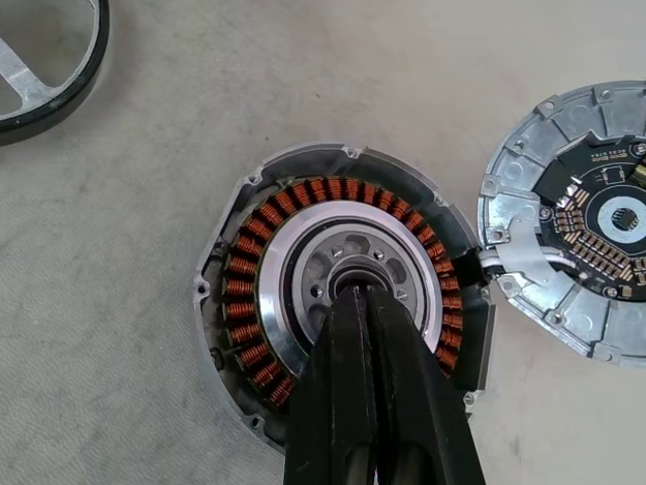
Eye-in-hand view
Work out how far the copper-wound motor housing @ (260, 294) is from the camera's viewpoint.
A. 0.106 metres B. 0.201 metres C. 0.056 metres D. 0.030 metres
A
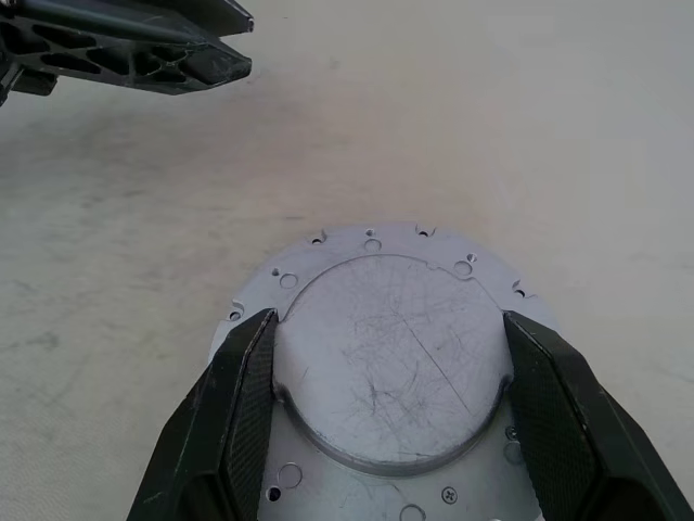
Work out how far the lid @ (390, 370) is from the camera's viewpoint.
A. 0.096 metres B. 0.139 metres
A
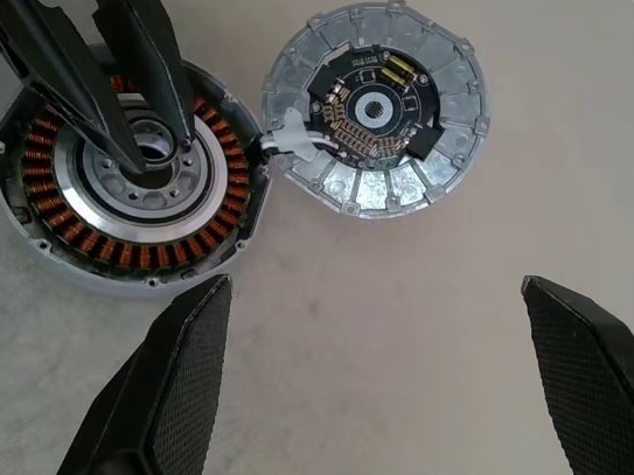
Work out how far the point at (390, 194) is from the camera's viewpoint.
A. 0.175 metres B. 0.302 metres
A
